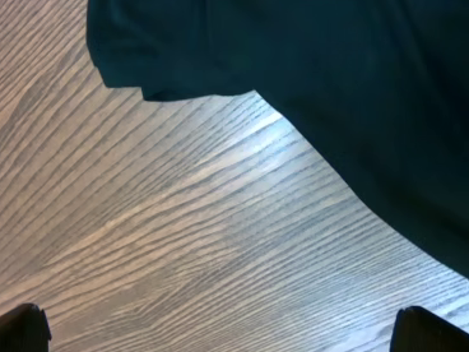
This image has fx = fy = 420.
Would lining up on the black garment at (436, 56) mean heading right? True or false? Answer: True.
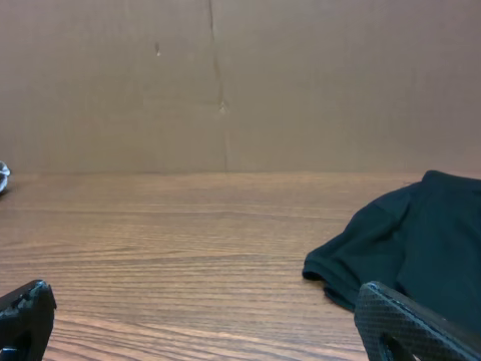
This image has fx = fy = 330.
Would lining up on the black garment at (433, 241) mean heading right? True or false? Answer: True.
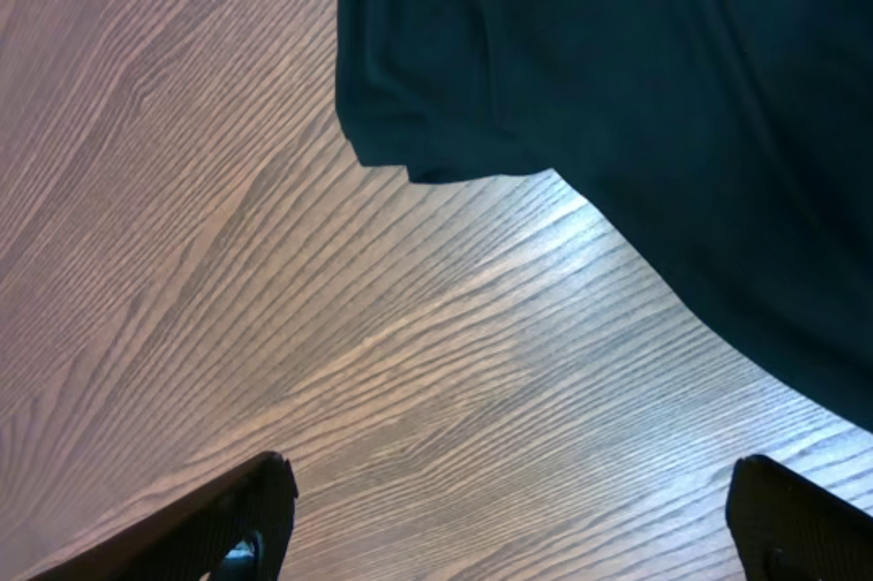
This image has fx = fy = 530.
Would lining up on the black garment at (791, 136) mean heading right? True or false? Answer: True.
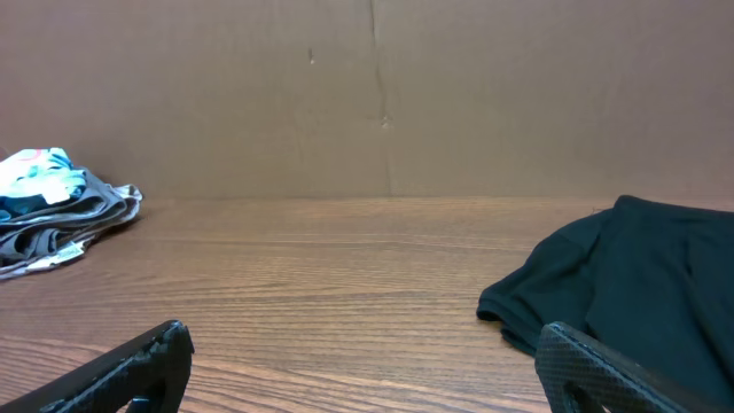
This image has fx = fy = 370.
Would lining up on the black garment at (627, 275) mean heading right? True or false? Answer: True.
